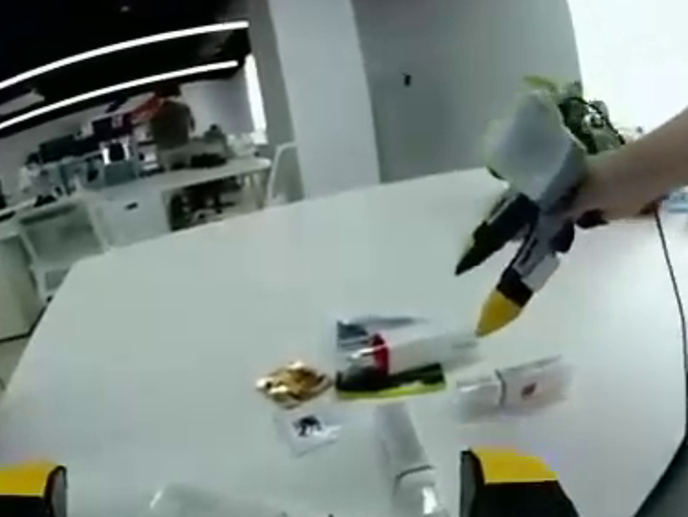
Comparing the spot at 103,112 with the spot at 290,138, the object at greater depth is the spot at 103,112.
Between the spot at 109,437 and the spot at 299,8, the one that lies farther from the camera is the spot at 299,8.
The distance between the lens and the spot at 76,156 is 13.2 ft.
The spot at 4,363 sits 5.4 ft from the camera.
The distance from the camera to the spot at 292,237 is 3.0 ft.
